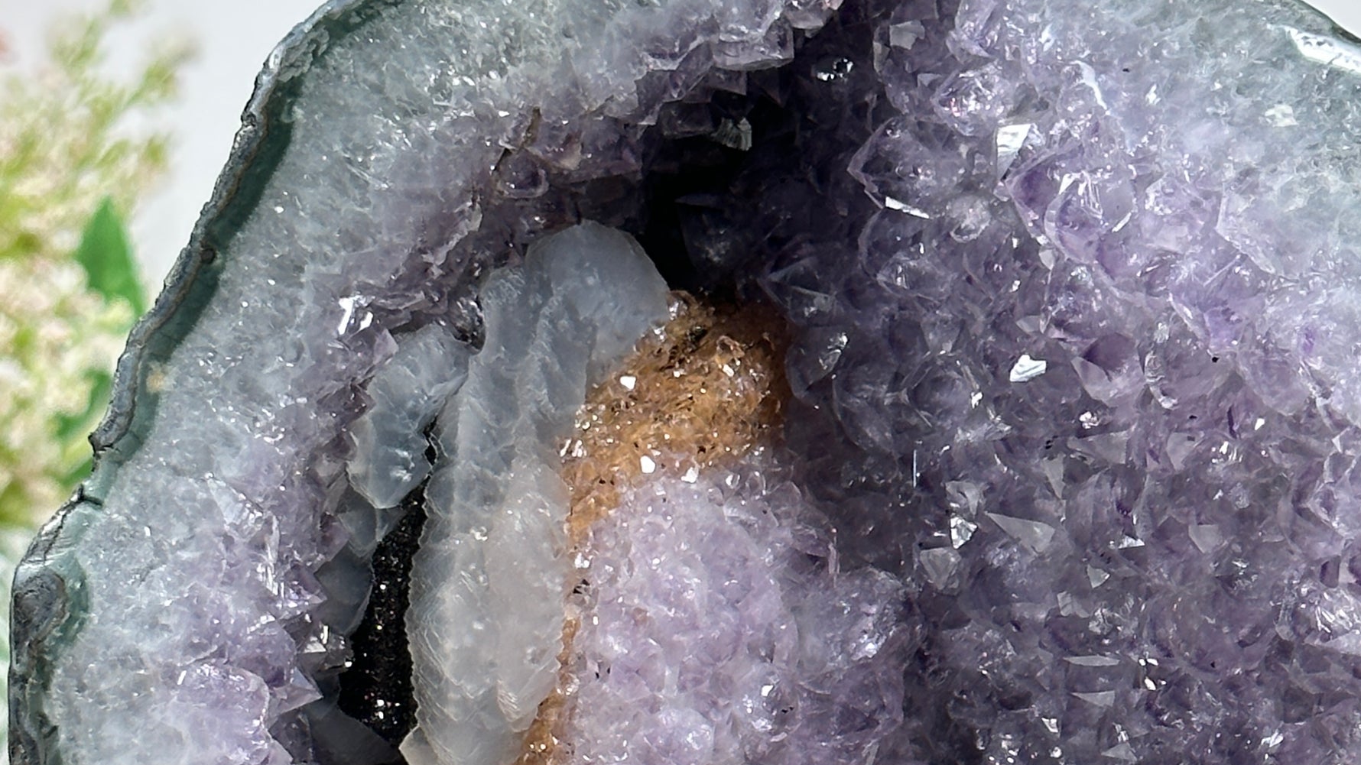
1. What's the distance to the white calcite crystal @ <512, 498> from the camera position?
(a) 16 centimetres (b) 41 centimetres (c) 25 centimetres
c
2. the green leaf @ <110, 257> vs the surface at <419, 291>, which is further away
(a) the green leaf @ <110, 257> (b) the surface at <419, 291>
a
3. At what distance from the camera does the surface at <680, 640> appear?
(a) 111 centimetres (b) 26 centimetres (c) 53 centimetres
b
